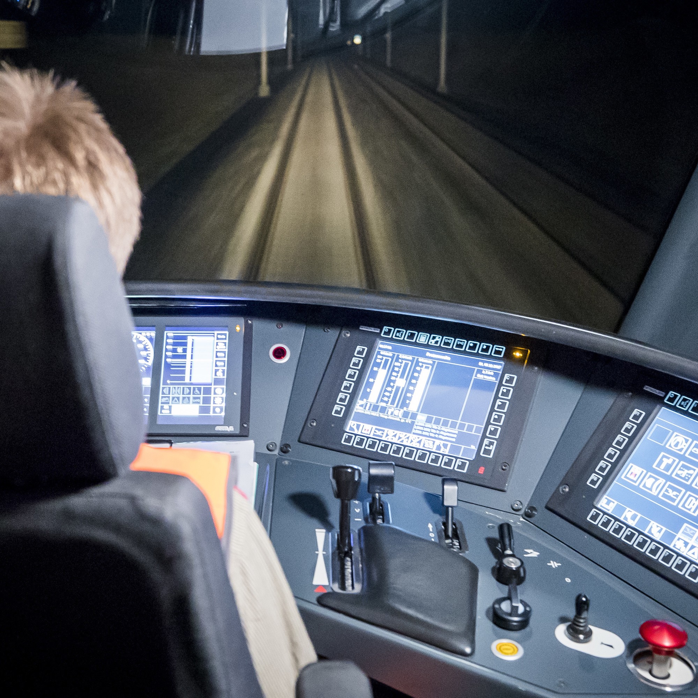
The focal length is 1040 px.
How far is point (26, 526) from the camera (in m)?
0.919
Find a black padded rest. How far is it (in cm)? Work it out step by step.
Location: (412, 589)
Opposite edges: (362, 564), (474, 619)
Size in pixels = √((474 − 362)² + (619 − 564)²) = 125 px
Actual size ≈ 16.3 cm
Depth = focal length × actual size / size in pixels = 1040 × 16.3 / 125 = 135.6 cm
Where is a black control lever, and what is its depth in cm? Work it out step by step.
Location: (345, 496)
Opposite edges: (345, 465), (345, 589)
Size in pixels = 589 − 465 = 124 px
Actual size ≈ 17.1 cm
Depth = focal length × actual size / size in pixels = 1040 × 17.1 / 124 = 143.4 cm
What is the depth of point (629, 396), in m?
1.539
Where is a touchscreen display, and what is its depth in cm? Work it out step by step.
Location: (425, 400)
Opposite edges: (342, 388), (506, 404)
Size in pixels = √((506 − 342)² + (404 − 388)²) = 165 px
Actual size ≈ 27.2 cm
Depth = focal length × actual size / size in pixels = 1040 × 27.2 / 165 = 171.4 cm
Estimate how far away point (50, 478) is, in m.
0.914
